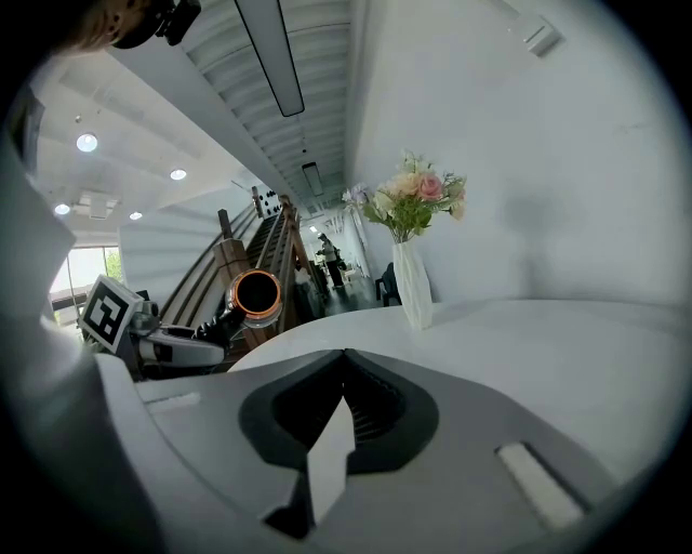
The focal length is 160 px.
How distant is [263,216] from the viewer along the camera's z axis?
16.332 ft

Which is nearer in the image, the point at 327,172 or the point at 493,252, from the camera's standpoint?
the point at 493,252

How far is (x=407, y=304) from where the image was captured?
0.357m

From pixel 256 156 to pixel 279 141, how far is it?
1.143ft

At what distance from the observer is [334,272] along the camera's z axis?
433.1 centimetres

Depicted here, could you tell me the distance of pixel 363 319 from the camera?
0.518 metres

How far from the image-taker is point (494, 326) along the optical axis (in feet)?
0.823

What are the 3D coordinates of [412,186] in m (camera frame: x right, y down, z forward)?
(0.100, -0.135, 0.223)

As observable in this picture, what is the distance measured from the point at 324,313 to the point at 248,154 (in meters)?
2.545

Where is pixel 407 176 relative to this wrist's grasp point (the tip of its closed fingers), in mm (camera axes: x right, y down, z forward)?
(101, -205, 117)

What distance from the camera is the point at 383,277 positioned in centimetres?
148.7

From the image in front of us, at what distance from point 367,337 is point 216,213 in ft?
12.505

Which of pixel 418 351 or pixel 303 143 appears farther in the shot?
pixel 303 143

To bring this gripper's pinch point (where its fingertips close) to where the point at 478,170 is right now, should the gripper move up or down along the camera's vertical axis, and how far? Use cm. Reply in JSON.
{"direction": "up", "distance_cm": 41.0}

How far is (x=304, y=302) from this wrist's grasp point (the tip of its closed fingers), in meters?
2.266

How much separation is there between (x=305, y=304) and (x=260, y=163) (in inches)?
76.06

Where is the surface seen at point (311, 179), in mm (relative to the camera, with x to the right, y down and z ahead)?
(-533, -1460, 2258)

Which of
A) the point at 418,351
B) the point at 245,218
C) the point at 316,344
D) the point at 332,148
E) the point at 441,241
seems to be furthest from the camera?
the point at 245,218

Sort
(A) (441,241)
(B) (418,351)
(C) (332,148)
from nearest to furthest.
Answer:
(B) (418,351), (A) (441,241), (C) (332,148)

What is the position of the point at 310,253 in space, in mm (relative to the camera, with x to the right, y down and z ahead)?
(-980, -574, 4360)

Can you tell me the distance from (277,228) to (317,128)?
137.2 centimetres

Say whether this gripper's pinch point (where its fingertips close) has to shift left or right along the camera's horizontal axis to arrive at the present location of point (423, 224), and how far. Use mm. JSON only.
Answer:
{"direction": "right", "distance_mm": 167}

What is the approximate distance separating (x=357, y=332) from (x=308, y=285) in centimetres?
204.9

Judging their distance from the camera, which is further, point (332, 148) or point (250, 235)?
point (250, 235)

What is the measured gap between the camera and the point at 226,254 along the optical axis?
858 millimetres

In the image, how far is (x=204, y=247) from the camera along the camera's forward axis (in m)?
2.198

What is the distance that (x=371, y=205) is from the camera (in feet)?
1.130
